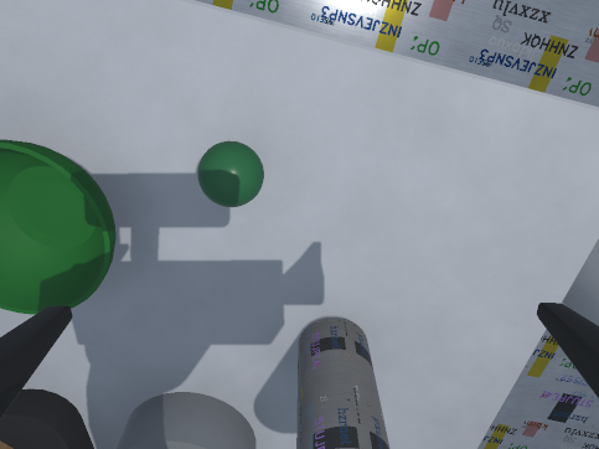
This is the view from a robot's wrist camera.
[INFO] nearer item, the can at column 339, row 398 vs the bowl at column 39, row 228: can
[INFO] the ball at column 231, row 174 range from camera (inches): 9.8
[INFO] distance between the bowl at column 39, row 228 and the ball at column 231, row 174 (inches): 6.0
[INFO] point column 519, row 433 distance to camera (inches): 49.9
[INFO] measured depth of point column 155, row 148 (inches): 11.1
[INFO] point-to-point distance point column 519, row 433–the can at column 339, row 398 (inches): 50.4
